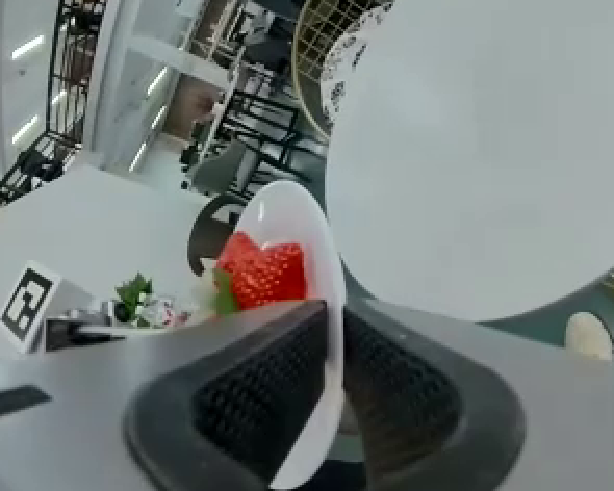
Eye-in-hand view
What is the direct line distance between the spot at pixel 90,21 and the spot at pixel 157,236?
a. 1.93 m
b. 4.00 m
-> b
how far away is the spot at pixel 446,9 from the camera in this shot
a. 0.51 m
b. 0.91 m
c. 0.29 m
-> c
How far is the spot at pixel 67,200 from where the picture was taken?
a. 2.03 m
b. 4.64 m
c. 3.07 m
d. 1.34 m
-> c
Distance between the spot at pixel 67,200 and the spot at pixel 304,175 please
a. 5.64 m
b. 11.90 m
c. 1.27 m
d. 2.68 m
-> d
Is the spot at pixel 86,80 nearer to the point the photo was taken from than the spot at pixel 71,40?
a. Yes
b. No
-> b
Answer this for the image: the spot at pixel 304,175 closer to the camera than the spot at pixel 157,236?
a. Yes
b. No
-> a
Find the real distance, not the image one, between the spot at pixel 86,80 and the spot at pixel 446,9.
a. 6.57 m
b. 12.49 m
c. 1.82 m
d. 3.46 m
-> a
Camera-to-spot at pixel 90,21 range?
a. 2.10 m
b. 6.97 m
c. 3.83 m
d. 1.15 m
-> c
